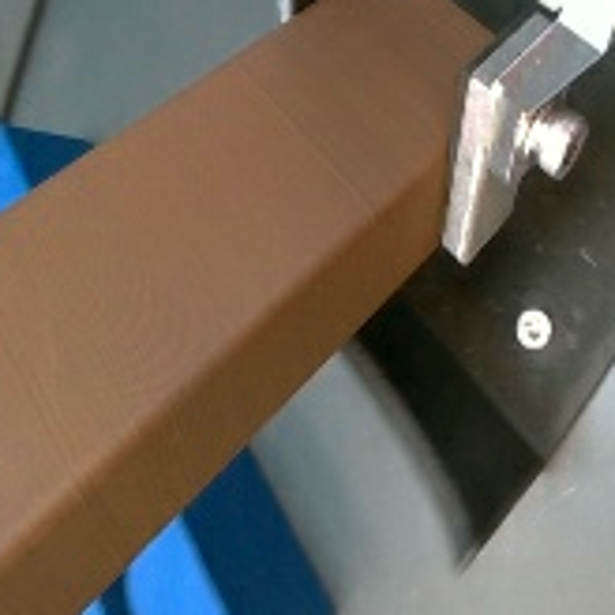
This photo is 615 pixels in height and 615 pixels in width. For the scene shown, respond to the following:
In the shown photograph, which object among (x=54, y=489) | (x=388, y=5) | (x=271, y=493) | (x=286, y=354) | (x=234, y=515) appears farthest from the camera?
(x=271, y=493)

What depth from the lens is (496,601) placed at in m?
0.208

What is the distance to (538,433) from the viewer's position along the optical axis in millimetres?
190

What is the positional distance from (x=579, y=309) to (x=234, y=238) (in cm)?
12.3

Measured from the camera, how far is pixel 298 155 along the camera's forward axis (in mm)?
121

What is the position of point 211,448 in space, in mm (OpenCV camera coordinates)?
(-18, 19, 112)

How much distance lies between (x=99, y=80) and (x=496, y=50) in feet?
0.892

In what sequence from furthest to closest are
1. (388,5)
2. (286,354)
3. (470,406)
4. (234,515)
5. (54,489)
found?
(234,515) → (470,406) → (388,5) → (286,354) → (54,489)

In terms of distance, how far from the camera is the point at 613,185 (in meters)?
0.174

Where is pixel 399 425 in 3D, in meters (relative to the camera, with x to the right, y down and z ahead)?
(0.025, 0.024, 0.160)

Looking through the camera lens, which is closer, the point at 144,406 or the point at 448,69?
the point at 144,406

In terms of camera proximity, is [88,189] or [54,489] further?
[88,189]

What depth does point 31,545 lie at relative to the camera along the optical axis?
9.0 centimetres

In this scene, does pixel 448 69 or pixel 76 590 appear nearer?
pixel 76 590

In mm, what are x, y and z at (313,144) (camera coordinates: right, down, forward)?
(1, -26, 122)

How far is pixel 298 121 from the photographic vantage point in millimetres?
125

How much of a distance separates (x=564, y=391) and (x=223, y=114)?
12.8 centimetres

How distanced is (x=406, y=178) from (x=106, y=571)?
7.9cm

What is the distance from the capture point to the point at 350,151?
4.79 inches

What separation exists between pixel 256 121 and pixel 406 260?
0.041 metres

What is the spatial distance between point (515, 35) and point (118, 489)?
0.093 m

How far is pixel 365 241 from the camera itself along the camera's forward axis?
11.7 centimetres

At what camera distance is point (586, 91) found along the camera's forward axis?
0.169m
